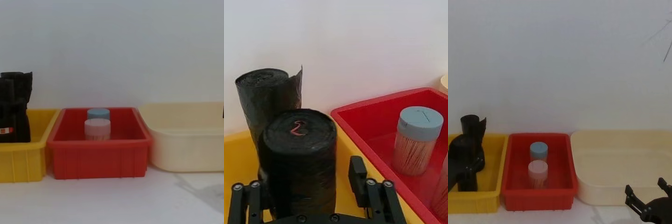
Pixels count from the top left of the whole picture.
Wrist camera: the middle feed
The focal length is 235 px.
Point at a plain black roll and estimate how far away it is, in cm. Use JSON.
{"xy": [264, 88], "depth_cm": 19.4}
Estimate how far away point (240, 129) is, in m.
0.328
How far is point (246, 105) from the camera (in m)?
0.209
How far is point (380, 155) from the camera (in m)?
0.355
